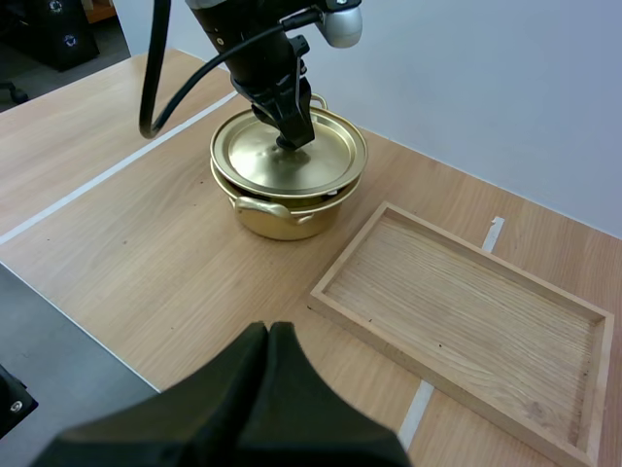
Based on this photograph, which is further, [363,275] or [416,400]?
[363,275]

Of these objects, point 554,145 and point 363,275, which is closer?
point 363,275

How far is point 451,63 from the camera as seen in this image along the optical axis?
449mm

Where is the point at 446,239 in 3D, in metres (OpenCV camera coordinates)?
(0.149, 0.003, 0.422)

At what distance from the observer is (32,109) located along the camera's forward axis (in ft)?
1.802

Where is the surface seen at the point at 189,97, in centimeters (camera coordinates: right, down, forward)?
(-19.9, -22.3, 59.9)

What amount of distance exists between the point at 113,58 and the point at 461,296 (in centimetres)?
224.5

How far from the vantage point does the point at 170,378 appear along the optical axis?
32.2 centimetres

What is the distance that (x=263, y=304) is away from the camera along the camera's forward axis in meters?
0.376

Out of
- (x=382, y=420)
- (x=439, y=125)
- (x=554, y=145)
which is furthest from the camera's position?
(x=439, y=125)

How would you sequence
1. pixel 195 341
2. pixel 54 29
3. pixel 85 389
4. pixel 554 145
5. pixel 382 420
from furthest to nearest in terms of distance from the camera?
pixel 54 29 > pixel 85 389 > pixel 554 145 > pixel 195 341 > pixel 382 420

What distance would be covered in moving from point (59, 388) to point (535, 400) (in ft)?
3.710

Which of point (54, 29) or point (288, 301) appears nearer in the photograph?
point (288, 301)

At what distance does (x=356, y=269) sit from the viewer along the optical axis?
0.401 metres

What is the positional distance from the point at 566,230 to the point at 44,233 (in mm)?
620

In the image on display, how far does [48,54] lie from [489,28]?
86.63 inches

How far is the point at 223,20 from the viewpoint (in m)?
0.253

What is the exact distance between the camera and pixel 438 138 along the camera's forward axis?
0.522m

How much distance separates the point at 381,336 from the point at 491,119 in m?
0.312

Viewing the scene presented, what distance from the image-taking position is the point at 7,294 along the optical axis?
3.774ft

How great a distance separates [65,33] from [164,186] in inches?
74.64

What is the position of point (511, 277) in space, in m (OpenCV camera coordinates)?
(0.213, 0.044, 0.403)

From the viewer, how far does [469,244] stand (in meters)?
0.415
